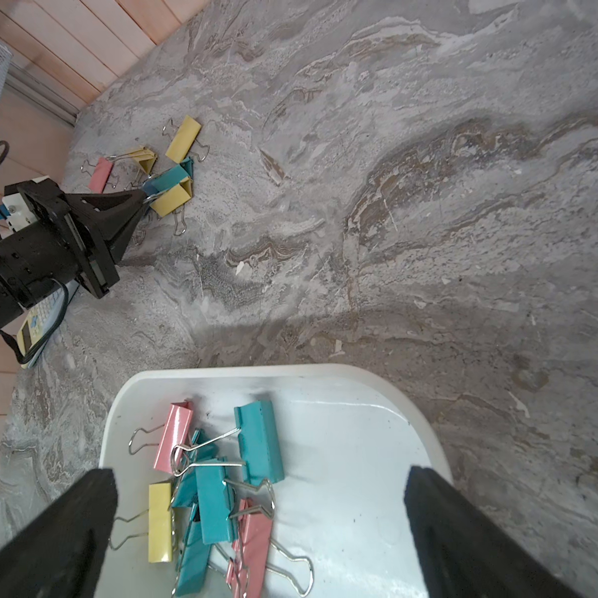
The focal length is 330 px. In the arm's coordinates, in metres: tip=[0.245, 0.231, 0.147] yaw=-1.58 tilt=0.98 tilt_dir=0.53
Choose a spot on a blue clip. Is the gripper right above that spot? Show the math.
Blue clip: at (260, 451)
Going straight down, the gripper lands at: (404, 451)
Offset right in the image ≈ -0.091 m
Offset up in the image ≈ -0.004 m
Image right, in the arm's axes = (cos(yaw), sin(yaw)) = (cos(-1.58), sin(-1.58)) = (-0.009, -1.000)
Image up, in the arm's axes = (-sin(yaw), cos(yaw)) = (1.000, -0.009)
Move = offset right · image right + offset up · image up = -0.091 · (-0.009, -1.000) + (-0.004) · (1.000, -0.009) = (-0.003, 0.091) m
Goal = tip + move = (0.245, 0.231) + (-0.003, 0.091) = (0.242, 0.322) m
Distance to move = √((-0.003)² + 0.091²) = 0.091 m
Lined up (within 0.02 m)? 0.091 ≥ 0.02, so no
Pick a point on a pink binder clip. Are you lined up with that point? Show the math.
Pink binder clip: at (180, 409)
Going straight down, the gripper lands at: (404, 451)
Offset right in the image ≈ -0.171 m
Offset up in the image ≈ 0.022 m
Image right, in the arm's axes = (cos(yaw), sin(yaw)) = (cos(-1.58), sin(-1.58)) = (-0.009, -1.000)
Image up, in the arm's axes = (-sin(yaw), cos(yaw)) = (1.000, -0.009)
Move = offset right · image right + offset up · image up = -0.171 · (-0.009, -1.000) + 0.022 · (1.000, -0.009) = (0.024, 0.171) m
Goal = tip + move = (0.245, 0.231) + (0.024, 0.171) = (0.269, 0.402) m
Distance to move = √(0.024² + 0.171²) = 0.173 m
Lined up (within 0.02 m)? 0.173 ≥ 0.02, so no
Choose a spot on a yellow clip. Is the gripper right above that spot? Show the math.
Yellow clip: at (190, 125)
Going straight down, the gripper lands at: (404, 451)
Offset right in the image ≈ -0.202 m
Offset up in the image ≈ 0.325 m
Image right, in the arm's axes = (cos(yaw), sin(yaw)) = (cos(-1.58), sin(-1.58)) = (-0.009, -1.000)
Image up, in the arm's axes = (-sin(yaw), cos(yaw)) = (1.000, -0.009)
Move = offset right · image right + offset up · image up = -0.202 · (-0.009, -1.000) + 0.325 · (1.000, -0.009) = (0.327, 0.199) m
Goal = tip + move = (0.245, 0.231) + (0.327, 0.199) = (0.572, 0.430) m
Distance to move = √(0.327² + 0.199²) = 0.383 m
Lined up (within 0.02 m)? 0.383 ≥ 0.02, so no
